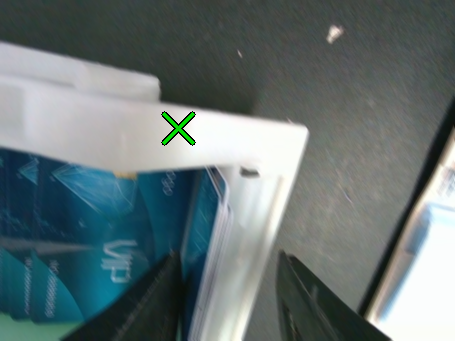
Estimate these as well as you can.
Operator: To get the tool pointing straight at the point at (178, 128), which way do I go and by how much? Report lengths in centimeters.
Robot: Shift it 1.1cm to the left and 5.5cm up.
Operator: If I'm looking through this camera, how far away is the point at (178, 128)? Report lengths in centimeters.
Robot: Approximately 5.7cm.
